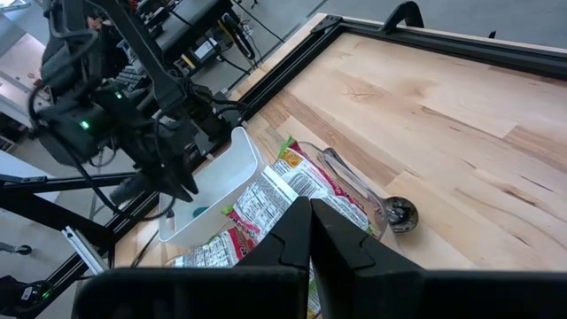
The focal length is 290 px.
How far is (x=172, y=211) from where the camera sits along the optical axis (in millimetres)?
501

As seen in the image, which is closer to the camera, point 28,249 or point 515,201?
point 515,201

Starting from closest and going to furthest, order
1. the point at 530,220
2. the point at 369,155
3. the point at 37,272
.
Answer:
the point at 530,220
the point at 369,155
the point at 37,272

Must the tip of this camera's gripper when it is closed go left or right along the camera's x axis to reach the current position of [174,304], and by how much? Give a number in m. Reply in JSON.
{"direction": "left", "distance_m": 0.024}

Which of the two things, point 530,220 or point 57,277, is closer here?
point 530,220

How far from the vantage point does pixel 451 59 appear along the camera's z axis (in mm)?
433

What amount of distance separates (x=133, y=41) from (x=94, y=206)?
3141 millimetres

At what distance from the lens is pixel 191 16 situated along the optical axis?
100.7cm

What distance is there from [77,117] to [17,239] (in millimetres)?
4625

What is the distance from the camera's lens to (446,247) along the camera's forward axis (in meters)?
0.293

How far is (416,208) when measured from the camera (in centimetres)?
33.3

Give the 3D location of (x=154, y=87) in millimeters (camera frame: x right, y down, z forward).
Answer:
(-251, -143, 553)

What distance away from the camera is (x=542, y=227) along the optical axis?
0.260m

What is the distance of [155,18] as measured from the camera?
47.05 inches

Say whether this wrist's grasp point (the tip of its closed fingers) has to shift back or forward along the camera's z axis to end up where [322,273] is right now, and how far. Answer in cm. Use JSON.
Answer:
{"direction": "back", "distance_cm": 2.7}

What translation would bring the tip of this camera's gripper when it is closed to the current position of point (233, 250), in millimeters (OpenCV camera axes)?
(-62, 71, 182)

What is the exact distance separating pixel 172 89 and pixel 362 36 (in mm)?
404

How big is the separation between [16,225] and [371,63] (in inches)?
202.41

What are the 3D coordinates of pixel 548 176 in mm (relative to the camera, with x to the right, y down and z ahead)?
(259, 15, 280)

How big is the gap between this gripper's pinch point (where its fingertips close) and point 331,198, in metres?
0.144

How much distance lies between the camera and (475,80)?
38.9cm

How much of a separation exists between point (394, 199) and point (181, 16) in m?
1.078

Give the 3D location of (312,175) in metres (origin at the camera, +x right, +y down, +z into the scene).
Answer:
(0.026, 0.014, 0.269)

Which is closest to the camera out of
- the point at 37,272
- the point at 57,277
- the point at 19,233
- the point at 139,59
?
the point at 139,59

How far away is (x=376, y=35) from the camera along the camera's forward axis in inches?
22.11

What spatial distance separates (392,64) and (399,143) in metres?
0.182

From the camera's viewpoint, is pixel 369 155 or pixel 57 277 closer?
pixel 369 155
